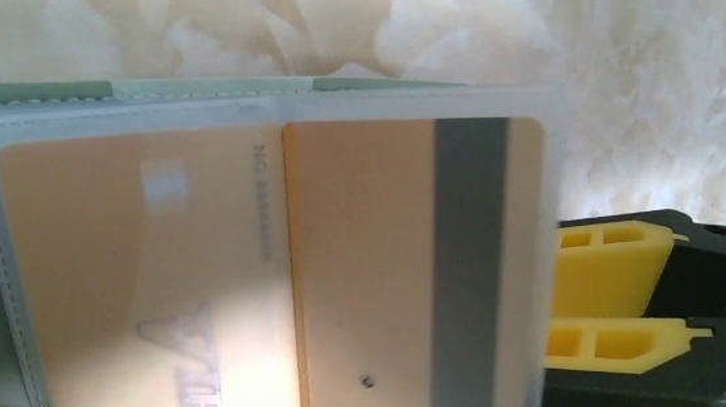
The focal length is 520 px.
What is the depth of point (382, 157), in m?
0.090
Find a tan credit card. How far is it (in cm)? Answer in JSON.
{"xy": [150, 235], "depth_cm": 9.3}
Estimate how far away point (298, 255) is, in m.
0.111
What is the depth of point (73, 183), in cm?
8.4
